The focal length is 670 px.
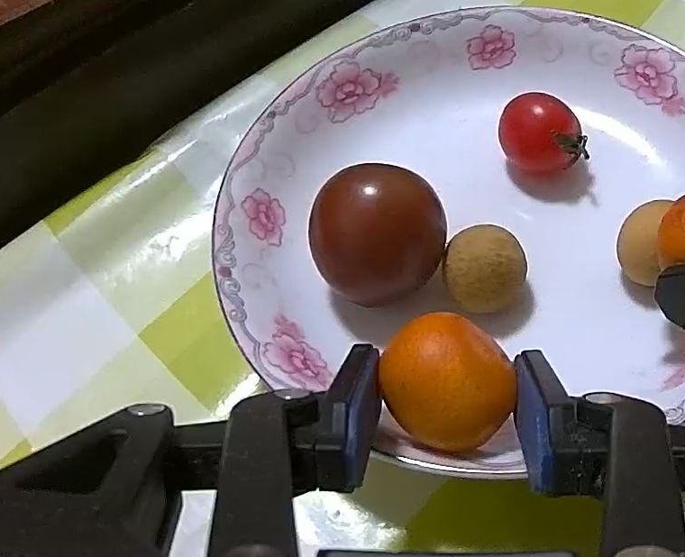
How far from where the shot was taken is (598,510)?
0.535ft

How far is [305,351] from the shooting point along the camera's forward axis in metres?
0.19

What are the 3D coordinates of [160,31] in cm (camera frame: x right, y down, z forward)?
(-7.7, -9.8, 25.4)

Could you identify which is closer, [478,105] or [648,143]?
[648,143]

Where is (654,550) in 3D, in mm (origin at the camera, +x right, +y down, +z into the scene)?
(31, 29, 60)

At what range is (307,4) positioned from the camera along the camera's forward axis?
28.5cm

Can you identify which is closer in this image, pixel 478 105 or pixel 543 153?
pixel 543 153

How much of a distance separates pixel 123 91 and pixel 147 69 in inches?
0.52

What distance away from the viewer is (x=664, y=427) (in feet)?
0.31

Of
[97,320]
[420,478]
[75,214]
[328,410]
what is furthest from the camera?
[75,214]

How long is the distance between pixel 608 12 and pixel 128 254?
23.3 centimetres

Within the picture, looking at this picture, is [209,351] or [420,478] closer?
[420,478]

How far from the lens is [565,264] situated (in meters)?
0.20

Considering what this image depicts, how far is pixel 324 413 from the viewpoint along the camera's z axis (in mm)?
118

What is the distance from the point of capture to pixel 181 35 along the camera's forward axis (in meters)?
0.26

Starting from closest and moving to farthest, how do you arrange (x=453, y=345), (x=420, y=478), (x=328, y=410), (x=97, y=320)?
(x=328, y=410) < (x=453, y=345) < (x=420, y=478) < (x=97, y=320)

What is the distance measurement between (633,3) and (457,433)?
9.24 inches

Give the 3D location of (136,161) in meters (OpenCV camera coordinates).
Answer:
(-0.085, -0.045, 0.262)

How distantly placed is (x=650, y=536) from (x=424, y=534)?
4.58 inches

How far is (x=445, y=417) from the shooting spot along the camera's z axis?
144 mm

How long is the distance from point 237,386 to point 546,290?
10.1 cm

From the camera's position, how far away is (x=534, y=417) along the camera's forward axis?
123 millimetres

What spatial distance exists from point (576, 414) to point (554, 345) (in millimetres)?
78
